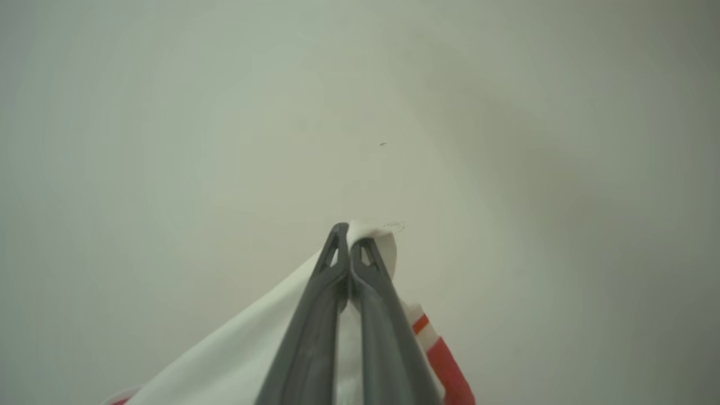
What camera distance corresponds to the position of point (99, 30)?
14.87 inches

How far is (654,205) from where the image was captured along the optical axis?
1.005 feet

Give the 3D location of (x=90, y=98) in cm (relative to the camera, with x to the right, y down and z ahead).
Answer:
(-38.1, -17.7, 37.1)

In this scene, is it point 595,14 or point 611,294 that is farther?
point 595,14

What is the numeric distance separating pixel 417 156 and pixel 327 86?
14.1cm

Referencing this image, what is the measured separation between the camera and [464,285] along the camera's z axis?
1.036 ft

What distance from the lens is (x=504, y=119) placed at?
32.7cm

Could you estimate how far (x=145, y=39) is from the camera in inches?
14.36

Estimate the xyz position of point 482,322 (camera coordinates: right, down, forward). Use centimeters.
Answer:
(13.9, 11.2, 31.1)

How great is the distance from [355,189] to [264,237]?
4.78 inches

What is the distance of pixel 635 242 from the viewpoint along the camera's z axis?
305mm

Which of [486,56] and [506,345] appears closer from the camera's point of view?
[506,345]

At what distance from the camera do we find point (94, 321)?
14.04 inches

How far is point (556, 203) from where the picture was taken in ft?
1.035

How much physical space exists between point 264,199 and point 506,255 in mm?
292

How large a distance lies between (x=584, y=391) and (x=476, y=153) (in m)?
0.284

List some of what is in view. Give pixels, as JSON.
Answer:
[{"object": "garment", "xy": [247, 348]}, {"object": "red striped cuff", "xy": [436, 343]}]
